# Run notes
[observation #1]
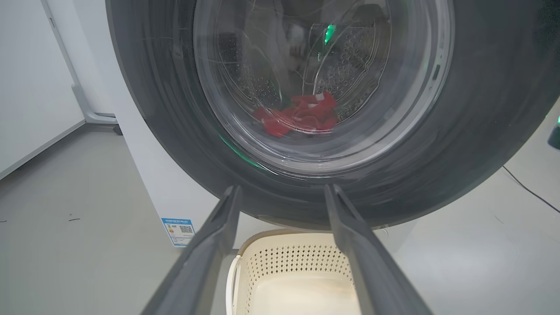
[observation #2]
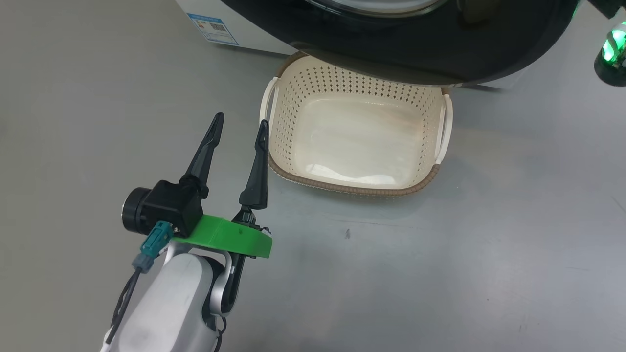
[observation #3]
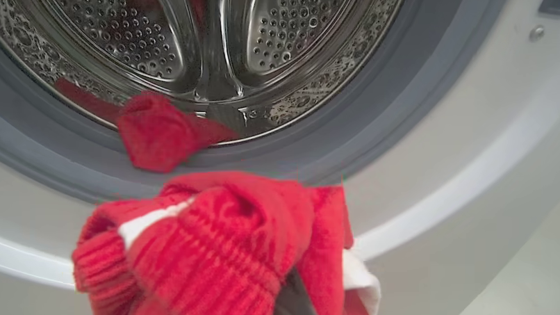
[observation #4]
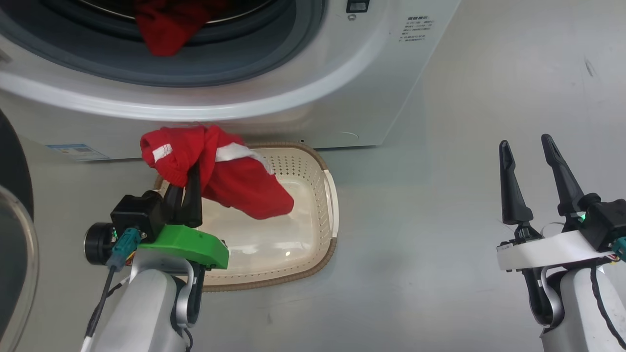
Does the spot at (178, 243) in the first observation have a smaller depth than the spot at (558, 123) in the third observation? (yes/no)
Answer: No.
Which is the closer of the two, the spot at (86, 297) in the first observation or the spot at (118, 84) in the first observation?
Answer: The spot at (118, 84) in the first observation.
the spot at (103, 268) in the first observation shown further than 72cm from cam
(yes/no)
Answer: No.
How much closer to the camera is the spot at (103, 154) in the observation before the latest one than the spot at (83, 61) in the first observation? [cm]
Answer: 56.3cm.
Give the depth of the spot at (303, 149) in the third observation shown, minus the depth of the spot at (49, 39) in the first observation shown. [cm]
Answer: -46.7cm.
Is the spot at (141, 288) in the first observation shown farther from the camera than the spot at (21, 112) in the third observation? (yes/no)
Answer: Yes.
